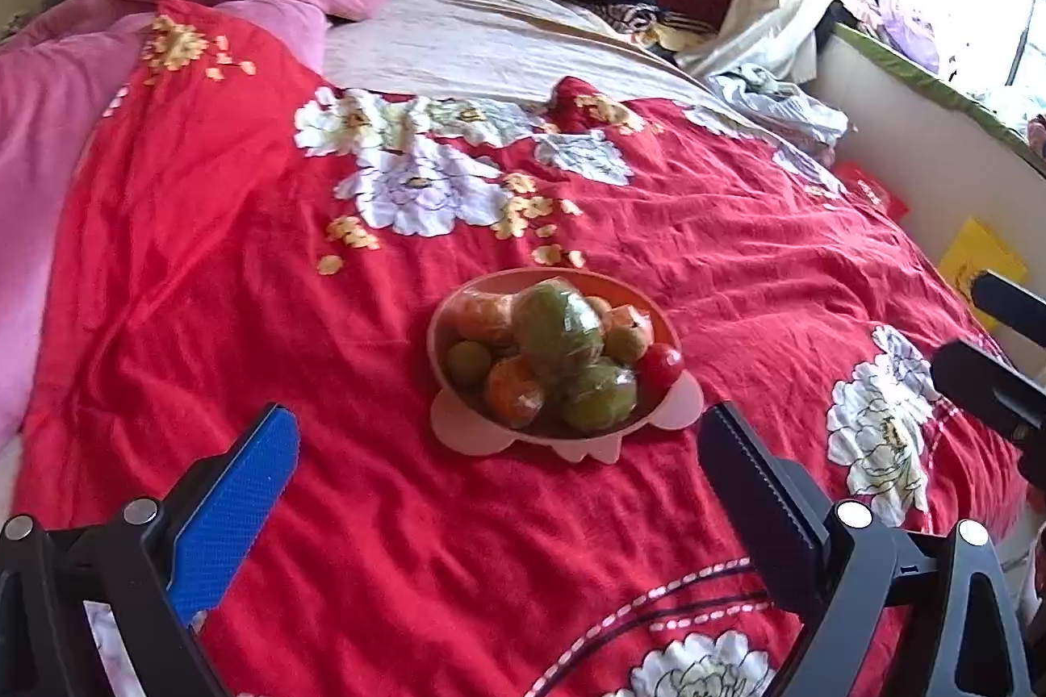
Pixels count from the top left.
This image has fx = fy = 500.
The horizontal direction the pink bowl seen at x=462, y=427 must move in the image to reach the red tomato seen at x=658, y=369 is right.
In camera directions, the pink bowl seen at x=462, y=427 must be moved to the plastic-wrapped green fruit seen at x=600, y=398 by 7.3 centimetres to the right, 1.3 centimetres up and 0.7 centimetres forward.
